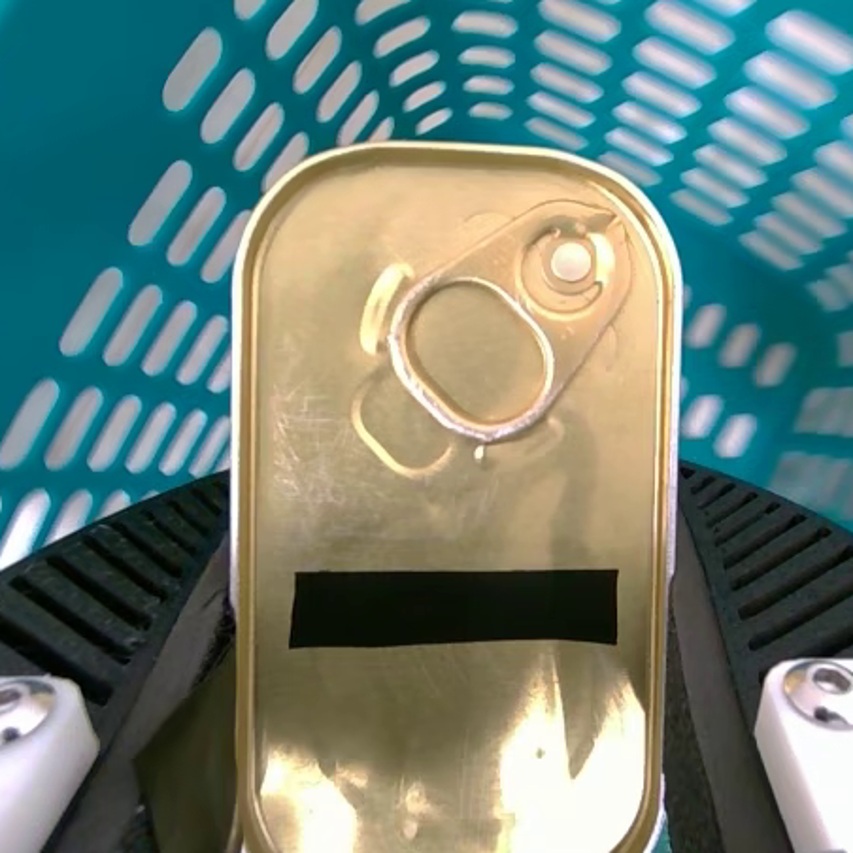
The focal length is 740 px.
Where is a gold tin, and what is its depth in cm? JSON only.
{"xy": [461, 731], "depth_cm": 9.6}
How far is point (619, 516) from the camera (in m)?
0.098
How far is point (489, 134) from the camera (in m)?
0.296
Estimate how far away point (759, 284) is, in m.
0.299
